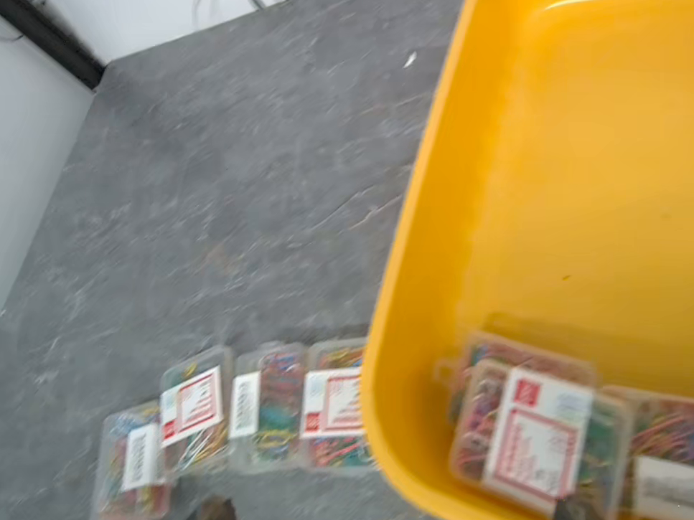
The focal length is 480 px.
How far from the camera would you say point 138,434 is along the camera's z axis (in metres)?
0.344

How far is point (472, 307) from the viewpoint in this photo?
11.31 inches

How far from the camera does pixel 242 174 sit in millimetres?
448

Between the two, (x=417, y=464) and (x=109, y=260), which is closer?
(x=417, y=464)

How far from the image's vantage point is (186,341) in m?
0.396

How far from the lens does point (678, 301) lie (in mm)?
237

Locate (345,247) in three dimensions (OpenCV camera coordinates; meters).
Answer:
(0.000, -0.009, 0.360)

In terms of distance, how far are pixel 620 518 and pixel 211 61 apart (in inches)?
21.23

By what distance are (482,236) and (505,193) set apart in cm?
3.3

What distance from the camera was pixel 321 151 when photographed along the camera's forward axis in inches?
16.21

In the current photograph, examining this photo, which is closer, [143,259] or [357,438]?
[357,438]

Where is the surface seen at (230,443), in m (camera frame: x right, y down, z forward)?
(-0.071, 0.107, 0.313)

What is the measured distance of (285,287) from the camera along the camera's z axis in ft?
1.218

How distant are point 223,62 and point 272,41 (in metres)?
0.063

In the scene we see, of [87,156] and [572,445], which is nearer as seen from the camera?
[572,445]

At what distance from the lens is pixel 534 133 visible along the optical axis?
0.314 meters

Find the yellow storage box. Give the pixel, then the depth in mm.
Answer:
[687,151], 262 mm
